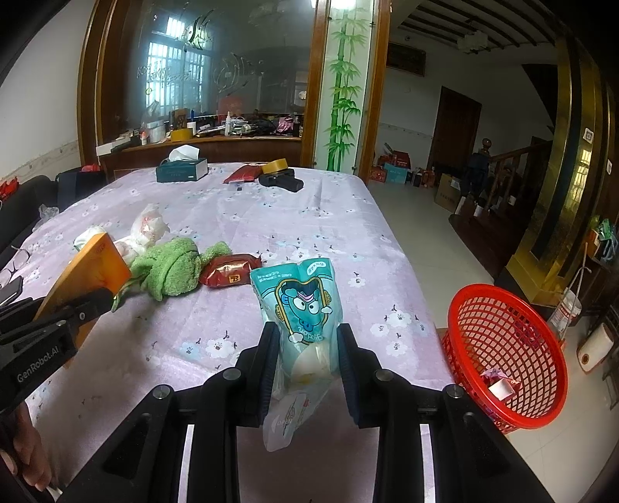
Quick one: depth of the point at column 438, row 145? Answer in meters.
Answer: 3.575
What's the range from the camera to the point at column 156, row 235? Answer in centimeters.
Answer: 23.7
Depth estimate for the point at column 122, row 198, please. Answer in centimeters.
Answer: 48.5
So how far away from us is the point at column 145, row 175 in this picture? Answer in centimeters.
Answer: 67.0
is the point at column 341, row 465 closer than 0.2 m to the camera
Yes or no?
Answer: yes
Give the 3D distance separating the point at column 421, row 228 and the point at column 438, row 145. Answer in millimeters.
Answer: 2613
